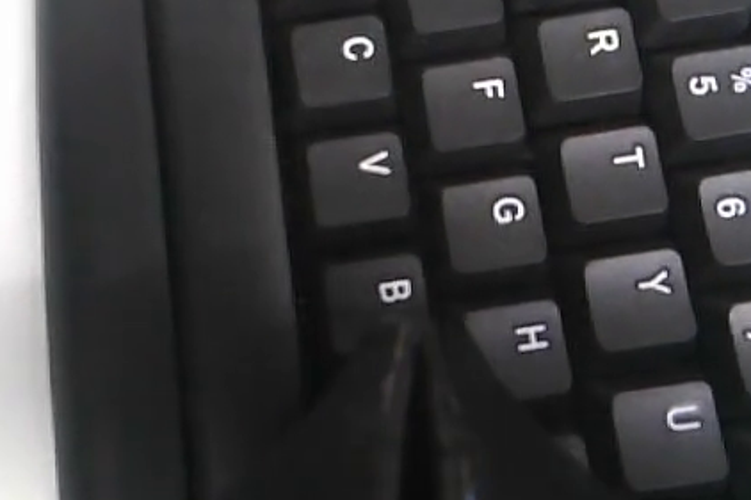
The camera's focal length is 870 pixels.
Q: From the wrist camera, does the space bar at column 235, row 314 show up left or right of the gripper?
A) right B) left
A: B
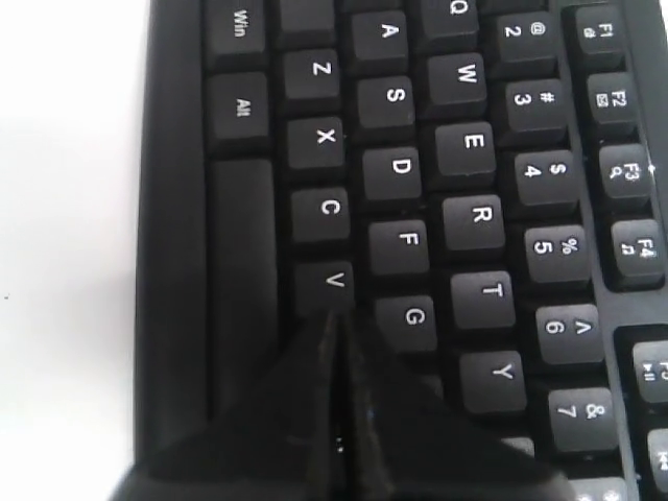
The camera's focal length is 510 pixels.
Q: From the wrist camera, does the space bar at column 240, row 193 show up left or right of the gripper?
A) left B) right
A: A
